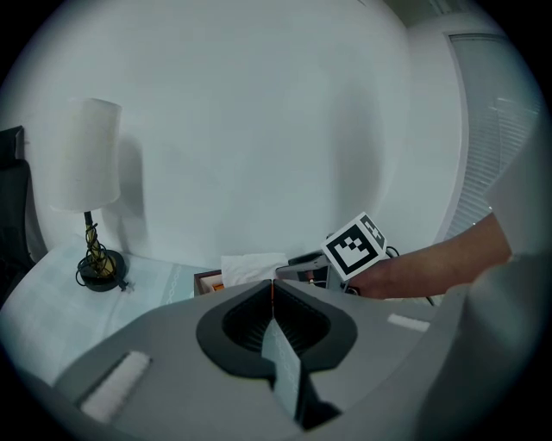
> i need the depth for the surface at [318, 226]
44cm
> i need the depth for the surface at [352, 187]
42cm
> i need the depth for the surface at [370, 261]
14cm
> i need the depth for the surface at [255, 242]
39cm
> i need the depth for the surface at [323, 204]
41cm
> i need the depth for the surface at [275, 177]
33cm
